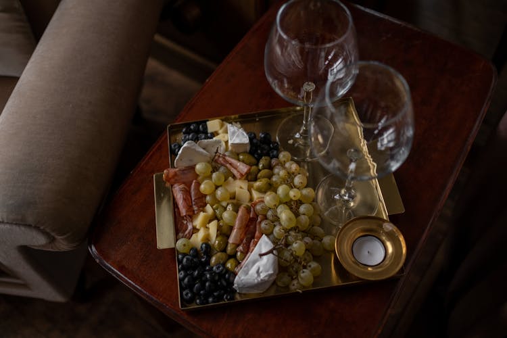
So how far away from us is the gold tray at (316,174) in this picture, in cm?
91.0 cm
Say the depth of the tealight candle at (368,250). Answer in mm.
848 mm
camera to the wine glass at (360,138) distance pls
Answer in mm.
800 mm
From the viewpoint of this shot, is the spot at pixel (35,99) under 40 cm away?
no
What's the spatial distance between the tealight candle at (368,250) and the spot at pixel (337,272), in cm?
4.4 cm
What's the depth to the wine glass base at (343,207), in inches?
34.8 in
